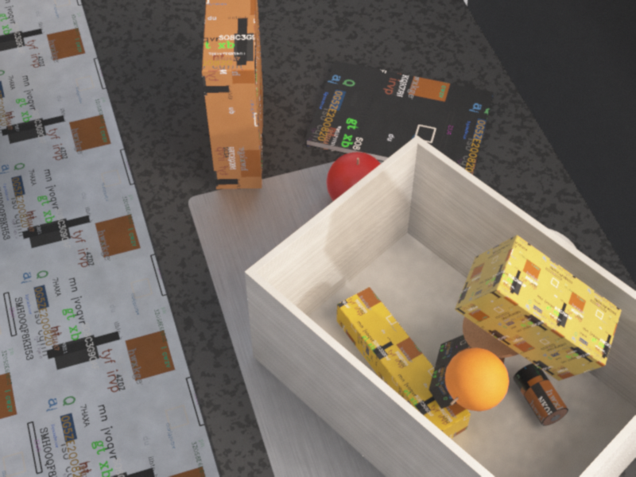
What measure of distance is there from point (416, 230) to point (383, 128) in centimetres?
17.8

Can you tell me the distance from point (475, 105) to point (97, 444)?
1.156 m

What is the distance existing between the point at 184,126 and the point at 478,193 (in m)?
0.457

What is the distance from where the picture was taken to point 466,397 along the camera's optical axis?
103.8 centimetres

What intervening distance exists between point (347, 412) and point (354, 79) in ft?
1.755

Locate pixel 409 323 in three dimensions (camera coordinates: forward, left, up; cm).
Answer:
(123.4, -10.6, -9.9)

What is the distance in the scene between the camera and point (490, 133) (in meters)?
1.414

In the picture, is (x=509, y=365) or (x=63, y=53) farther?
(x=63, y=53)

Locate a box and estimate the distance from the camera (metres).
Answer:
(234,91), 1.214 metres

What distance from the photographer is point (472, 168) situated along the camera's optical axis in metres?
1.362

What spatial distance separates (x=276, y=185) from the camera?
136.0 cm

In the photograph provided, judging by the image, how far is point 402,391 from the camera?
1.144 meters

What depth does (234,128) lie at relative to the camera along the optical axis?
1.264 metres

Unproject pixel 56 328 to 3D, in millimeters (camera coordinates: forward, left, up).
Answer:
(2327, 571, -197)

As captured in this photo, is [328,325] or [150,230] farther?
[150,230]

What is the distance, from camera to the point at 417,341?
4.004ft

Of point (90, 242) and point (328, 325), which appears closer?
point (328, 325)

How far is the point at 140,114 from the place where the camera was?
1.434 m
